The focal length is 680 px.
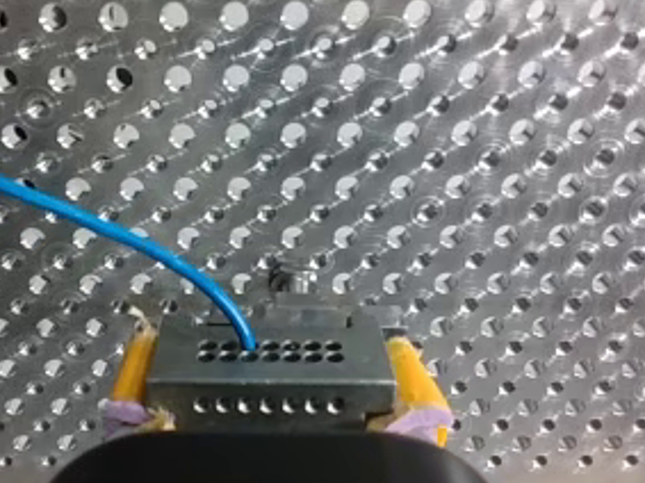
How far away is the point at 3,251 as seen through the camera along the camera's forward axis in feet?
0.845

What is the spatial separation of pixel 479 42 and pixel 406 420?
6.30 inches

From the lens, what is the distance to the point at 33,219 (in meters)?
0.253

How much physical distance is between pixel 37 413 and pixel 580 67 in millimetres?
254

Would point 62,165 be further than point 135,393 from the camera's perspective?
Yes

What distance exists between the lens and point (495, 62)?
23.9 centimetres

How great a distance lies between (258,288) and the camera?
27.1cm

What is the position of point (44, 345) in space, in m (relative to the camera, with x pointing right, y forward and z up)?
(-0.115, 0.276, -0.043)

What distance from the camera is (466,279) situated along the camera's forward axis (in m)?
0.273

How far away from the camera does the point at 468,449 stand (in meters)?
0.310

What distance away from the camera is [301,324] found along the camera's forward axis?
0.129 meters

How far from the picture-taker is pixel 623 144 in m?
0.254

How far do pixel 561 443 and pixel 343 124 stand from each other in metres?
0.178

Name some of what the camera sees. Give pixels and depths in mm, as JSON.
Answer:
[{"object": "small metal connector", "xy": [279, 358], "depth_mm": 118}, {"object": "tabletop", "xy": [518, 135], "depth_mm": 251}]

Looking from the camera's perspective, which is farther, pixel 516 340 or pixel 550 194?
pixel 516 340

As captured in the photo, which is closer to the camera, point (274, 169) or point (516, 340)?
point (274, 169)

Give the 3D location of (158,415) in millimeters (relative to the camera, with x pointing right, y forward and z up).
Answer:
(-27, 111, -29)

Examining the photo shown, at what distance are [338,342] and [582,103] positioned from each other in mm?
164
